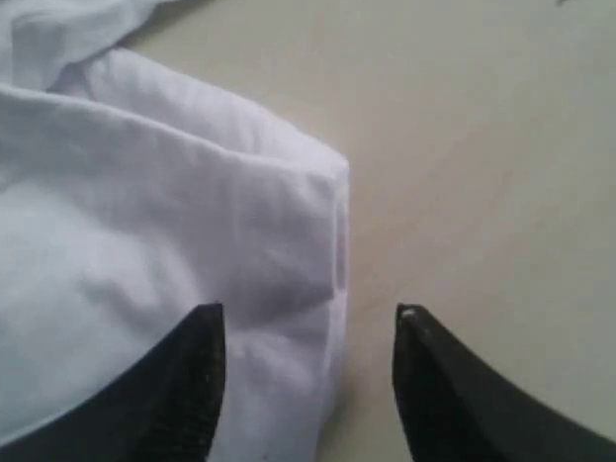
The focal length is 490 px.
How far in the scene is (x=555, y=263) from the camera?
14.3 centimetres

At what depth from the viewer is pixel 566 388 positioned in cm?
14.7

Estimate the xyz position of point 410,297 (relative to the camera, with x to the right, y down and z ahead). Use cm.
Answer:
(3.0, 1.9, 14.4)

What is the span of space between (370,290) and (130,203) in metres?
0.073

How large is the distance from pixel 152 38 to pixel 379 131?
0.070 metres

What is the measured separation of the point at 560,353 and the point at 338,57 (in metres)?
0.108

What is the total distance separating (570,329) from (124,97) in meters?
0.144

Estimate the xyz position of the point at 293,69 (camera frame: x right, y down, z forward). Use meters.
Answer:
(-0.004, -0.046, 0.139)

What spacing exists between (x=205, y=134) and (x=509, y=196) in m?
0.088

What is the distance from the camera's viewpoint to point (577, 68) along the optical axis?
5.45 inches

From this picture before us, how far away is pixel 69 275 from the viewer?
0.136 meters

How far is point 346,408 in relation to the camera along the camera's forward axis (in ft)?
0.483

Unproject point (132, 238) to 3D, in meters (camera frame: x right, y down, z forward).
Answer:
(-0.049, 0.002, 0.138)

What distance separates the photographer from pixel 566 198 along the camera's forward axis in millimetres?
142

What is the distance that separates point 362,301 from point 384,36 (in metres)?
0.077

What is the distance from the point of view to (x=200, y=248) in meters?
0.136

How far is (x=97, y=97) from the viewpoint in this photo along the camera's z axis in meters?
0.134

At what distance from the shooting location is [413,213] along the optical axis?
142mm
